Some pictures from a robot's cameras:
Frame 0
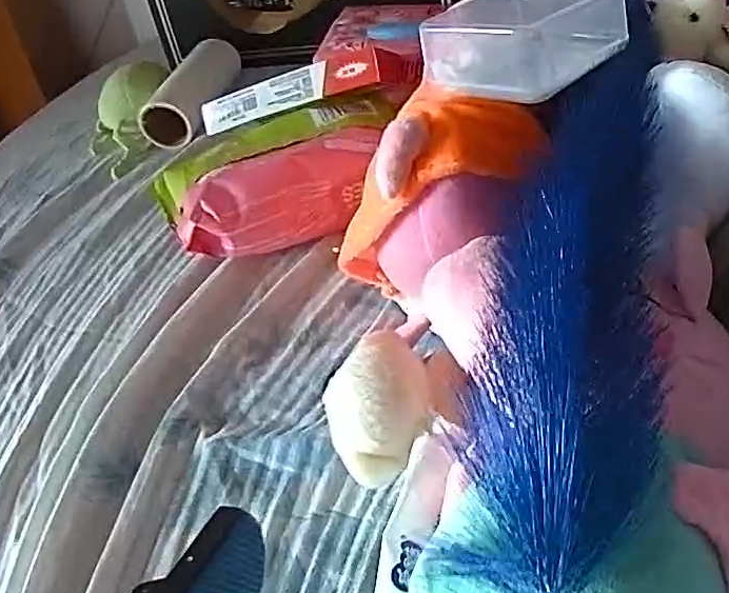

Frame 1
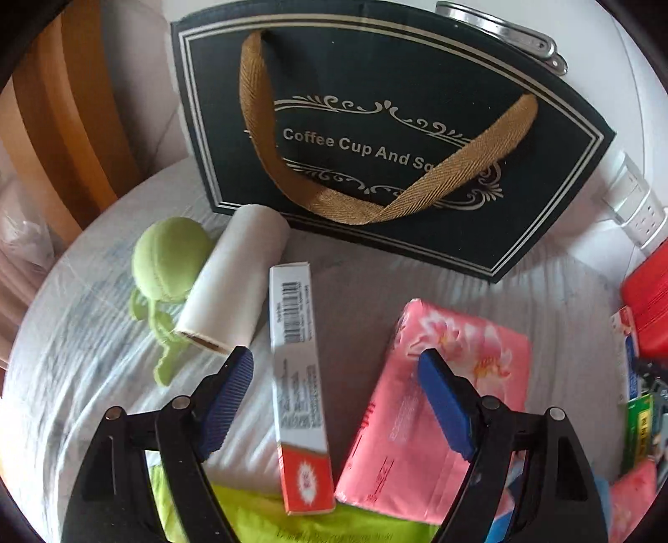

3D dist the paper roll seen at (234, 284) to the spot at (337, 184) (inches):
3.5
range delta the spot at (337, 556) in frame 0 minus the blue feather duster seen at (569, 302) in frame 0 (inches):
3.1
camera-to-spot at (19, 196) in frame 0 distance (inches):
19.1
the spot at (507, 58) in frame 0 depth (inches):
9.4
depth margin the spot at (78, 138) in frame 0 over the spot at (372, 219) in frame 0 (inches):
10.6
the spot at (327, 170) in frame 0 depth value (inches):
13.3
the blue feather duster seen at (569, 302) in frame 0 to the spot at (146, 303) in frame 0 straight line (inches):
10.6
